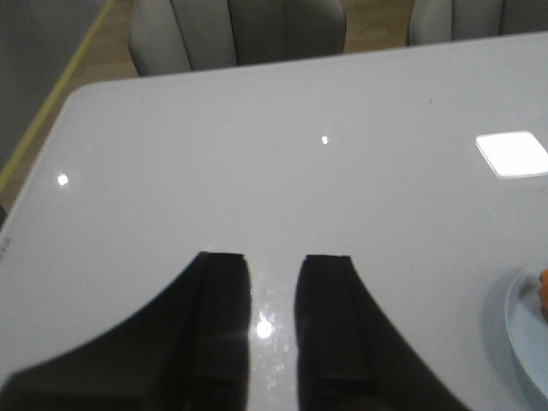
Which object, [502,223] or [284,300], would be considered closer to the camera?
[284,300]

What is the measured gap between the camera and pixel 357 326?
0.277 feet

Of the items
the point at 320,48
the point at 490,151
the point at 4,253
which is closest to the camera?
the point at 4,253

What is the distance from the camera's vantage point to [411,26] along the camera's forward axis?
87.0 centimetres

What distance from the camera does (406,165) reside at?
1.861 feet

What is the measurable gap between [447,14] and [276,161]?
1.945 ft

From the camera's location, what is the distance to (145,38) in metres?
0.912

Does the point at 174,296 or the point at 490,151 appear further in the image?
the point at 490,151

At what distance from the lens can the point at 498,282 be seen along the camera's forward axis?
0.427 metres

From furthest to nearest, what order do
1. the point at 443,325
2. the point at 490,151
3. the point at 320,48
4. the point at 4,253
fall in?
the point at 320,48
the point at 490,151
the point at 4,253
the point at 443,325

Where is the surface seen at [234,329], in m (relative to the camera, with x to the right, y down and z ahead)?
(-0.008, 0.028, 0.084)

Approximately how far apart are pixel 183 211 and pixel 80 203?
0.146 meters

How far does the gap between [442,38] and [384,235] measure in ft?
2.040

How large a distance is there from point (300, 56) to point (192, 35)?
0.872 feet

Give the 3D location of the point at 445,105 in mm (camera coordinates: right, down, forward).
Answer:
(267, -126, 661)

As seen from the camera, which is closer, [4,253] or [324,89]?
[4,253]

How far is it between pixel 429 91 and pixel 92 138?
55.4 cm

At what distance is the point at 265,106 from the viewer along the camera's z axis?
706mm

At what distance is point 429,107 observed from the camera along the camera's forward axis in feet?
2.168

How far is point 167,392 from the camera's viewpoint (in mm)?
65

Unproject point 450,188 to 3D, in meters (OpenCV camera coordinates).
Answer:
(0.220, 0.003, 0.528)

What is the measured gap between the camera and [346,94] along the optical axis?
70.9 centimetres

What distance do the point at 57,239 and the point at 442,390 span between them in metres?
0.543
